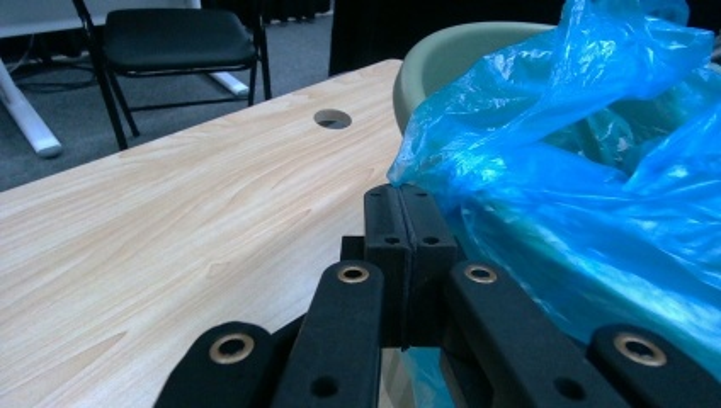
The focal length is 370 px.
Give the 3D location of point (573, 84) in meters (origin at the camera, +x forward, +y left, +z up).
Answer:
(0.130, -0.076, 0.043)

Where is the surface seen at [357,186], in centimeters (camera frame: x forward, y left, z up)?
(39.3, 0.3, 2.0)

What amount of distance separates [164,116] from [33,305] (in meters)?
1.419

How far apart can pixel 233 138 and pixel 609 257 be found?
0.406 m

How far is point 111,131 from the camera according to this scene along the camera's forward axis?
136.9 centimetres

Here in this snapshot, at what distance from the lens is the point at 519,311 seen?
0.202 ft

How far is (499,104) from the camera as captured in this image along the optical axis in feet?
0.421

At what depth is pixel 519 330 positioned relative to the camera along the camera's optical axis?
57mm

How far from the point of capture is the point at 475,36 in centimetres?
19.1

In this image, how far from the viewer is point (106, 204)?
32.7cm

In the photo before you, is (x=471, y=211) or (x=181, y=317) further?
(x=181, y=317)

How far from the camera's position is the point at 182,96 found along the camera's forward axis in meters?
1.573

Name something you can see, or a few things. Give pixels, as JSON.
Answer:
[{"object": "blue film", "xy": [442, 160]}]

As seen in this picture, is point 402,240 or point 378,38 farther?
point 378,38

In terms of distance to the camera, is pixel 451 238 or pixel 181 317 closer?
pixel 451 238

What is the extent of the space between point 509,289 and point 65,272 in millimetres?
325

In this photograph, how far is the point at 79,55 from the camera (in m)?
1.665

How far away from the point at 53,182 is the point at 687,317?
0.440 metres
